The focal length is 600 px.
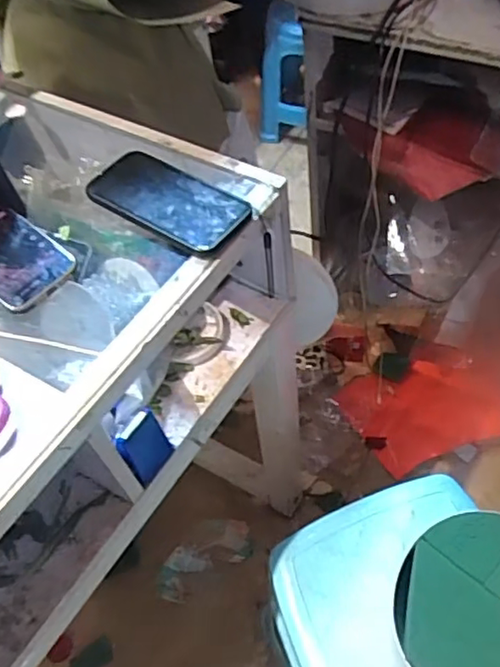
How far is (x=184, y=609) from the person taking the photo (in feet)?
3.53

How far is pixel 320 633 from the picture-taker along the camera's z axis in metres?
0.65

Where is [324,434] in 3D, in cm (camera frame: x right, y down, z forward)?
(16.2, 21.9, 126.5)

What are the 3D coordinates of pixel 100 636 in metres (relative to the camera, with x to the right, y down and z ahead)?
(-0.265, 0.542, 1.056)

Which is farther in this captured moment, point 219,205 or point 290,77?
point 290,77

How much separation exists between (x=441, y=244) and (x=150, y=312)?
25.56 inches

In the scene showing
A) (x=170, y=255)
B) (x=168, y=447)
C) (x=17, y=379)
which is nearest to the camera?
(x=17, y=379)

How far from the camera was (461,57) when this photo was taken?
799 millimetres

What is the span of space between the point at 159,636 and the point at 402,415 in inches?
25.32

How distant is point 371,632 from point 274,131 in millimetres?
1541

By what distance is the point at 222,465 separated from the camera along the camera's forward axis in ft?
3.88

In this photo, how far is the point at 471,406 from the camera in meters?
1.22

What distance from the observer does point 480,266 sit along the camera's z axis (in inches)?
40.21

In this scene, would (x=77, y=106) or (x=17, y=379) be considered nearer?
(x=17, y=379)

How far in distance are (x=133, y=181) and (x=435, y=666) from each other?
517 mm

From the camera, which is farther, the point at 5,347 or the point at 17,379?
the point at 5,347

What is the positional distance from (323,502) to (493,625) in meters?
0.73

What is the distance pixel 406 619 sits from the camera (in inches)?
18.96

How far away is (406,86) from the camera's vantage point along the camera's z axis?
0.97m

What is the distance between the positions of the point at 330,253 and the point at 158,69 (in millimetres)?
473

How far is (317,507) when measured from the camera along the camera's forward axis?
3.852 feet

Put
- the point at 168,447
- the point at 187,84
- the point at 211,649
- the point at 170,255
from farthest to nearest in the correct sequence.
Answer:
the point at 211,649 > the point at 187,84 > the point at 168,447 > the point at 170,255

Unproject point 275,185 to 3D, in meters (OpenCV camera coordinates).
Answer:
(0.027, -0.144, 0.604)
